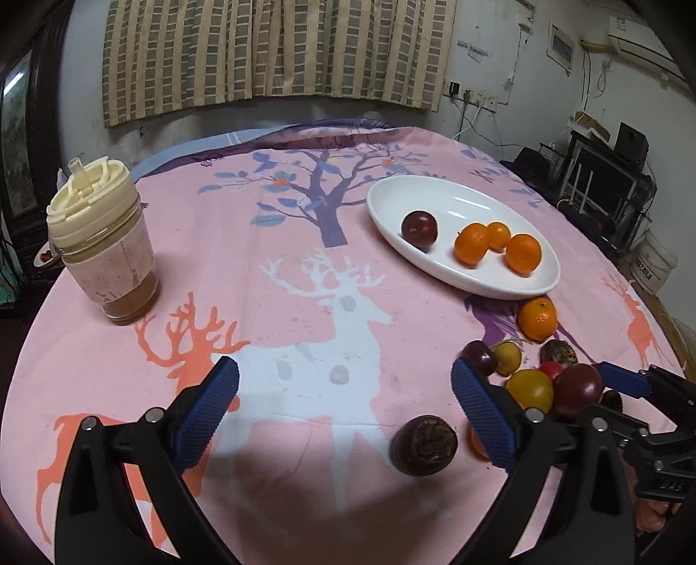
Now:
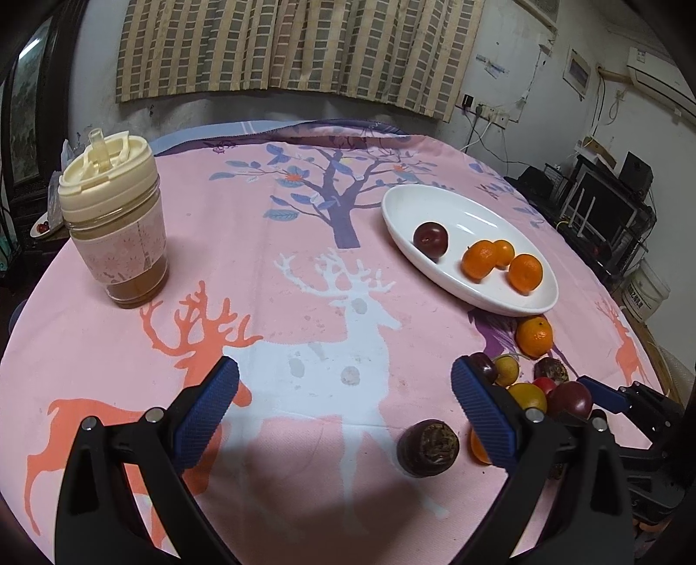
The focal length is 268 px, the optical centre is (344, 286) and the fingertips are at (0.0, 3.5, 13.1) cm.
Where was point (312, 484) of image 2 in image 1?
[304, 487]
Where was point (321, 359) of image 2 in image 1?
[309, 360]
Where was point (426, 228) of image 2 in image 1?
[413, 217]
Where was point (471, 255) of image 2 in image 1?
[462, 240]
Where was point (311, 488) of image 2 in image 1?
[303, 491]
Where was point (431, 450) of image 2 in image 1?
[424, 448]
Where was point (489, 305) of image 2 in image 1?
[486, 290]
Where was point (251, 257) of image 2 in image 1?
[238, 264]
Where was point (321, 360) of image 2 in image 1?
[309, 361]
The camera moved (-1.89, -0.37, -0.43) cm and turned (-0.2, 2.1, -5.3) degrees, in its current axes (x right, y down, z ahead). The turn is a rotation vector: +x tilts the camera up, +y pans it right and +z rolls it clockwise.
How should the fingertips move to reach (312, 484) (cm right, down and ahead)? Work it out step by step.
In image 1: (304, 487)
Lens distortion: too large to triangulate
Depth by eye ≈ 11.7 cm
Right of the camera ≈ -1.7 cm
Down from the camera ≈ 10.9 cm
Offset = (right, down, depth) - fingertips = (-1.7, 10.9, 11.7) - (0.0, 3.5, 13.1) = (-1.7, 7.4, -1.4) cm
Is that point where the fingertips would close? no
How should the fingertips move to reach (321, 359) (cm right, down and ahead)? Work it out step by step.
In image 1: (309, 360)
Lens distortion: small
Corrected for the turn = (309, 360) rotated by (0.2, -2.1, 5.3) degrees = (292, 355)
Shift in x = 292 - 321 = -29 px
Pixels from centre = 292 - 344 = -52 px
Depth = (focal length * move right - pixels from centre * move ahead) / shift = (268 * (-1.89) - (-52) * (-0.43)) / (-29) = (-506.52 - 22.36) / (-29) = -528.88 / (-29) = 18.2 cm
Right of the camera = (x - centre x) * depth / focal length = (321 - 344) * 18.2 / 268 = -1.6 cm
Down from the camera = (y - centre y) * depth / focal length = (359 - 286) * 18.2 / 268 = 5.0 cm
Offset = (right, down, depth) - fingertips = (-1.6, 5.0, 18.2) - (0.0, 3.5, 13.1) = (-1.6, 1.5, 5.1) cm
Is that point where the fingertips would close? no
